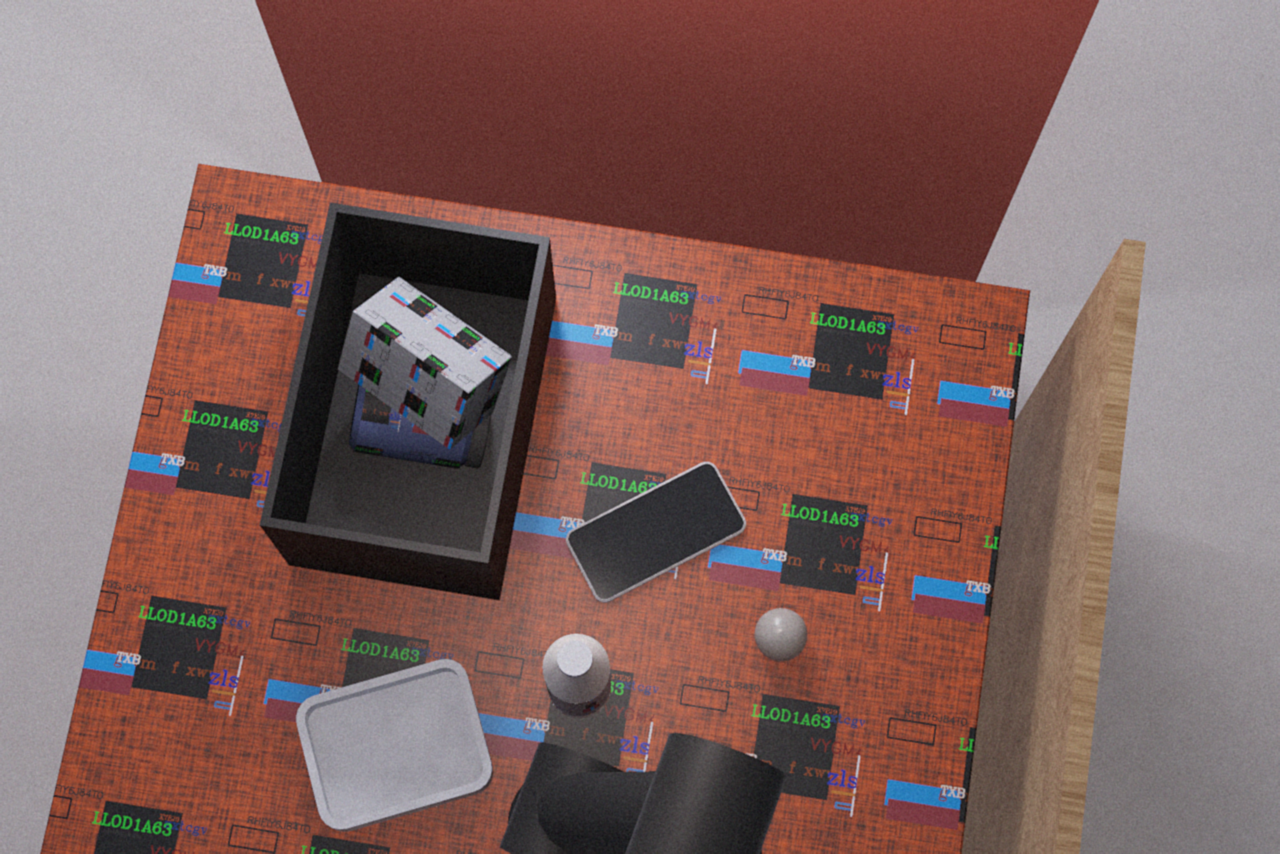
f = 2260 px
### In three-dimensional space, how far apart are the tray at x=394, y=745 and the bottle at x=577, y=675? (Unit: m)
0.23

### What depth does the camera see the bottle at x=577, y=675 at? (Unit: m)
1.92

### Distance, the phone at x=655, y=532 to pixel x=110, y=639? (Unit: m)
0.51

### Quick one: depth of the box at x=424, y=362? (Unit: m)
1.97

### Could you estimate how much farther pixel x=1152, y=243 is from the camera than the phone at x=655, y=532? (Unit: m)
0.92

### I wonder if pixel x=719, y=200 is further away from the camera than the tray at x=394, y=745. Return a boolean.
true

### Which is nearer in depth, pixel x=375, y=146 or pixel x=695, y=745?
pixel x=695, y=745

